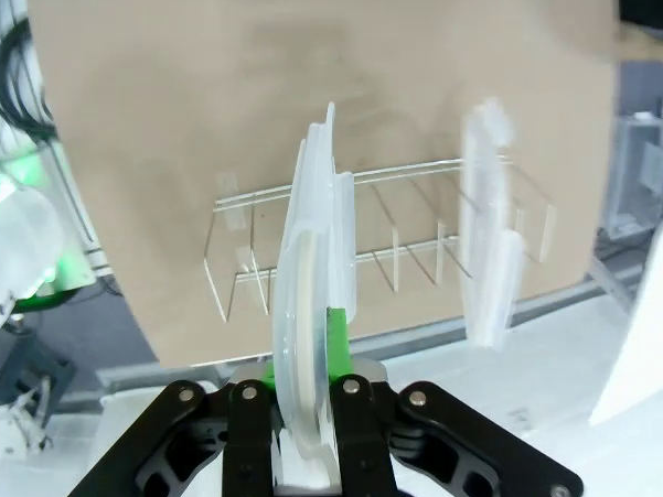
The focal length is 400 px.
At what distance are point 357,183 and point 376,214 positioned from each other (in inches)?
1.58

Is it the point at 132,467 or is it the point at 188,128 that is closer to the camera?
the point at 132,467

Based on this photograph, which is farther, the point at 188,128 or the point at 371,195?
the point at 371,195

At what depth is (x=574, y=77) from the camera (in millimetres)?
338

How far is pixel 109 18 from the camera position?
284 mm

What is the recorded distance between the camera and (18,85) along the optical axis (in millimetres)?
405

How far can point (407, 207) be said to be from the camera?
1.322ft

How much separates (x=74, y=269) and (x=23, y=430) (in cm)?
123.5

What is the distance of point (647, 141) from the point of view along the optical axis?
1.323 meters

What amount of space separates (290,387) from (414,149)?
310 millimetres

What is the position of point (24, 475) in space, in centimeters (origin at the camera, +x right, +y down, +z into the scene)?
(-156.9, 115.6, 136.0)

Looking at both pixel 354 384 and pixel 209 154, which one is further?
pixel 209 154

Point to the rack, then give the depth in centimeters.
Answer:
[249, 256], 41.6 centimeters

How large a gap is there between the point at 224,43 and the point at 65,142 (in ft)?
0.638

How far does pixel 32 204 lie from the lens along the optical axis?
1.549 ft

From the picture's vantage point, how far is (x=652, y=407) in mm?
1200

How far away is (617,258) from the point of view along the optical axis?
5.351ft

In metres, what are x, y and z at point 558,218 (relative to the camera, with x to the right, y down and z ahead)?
(0.268, -0.036, 0.421)
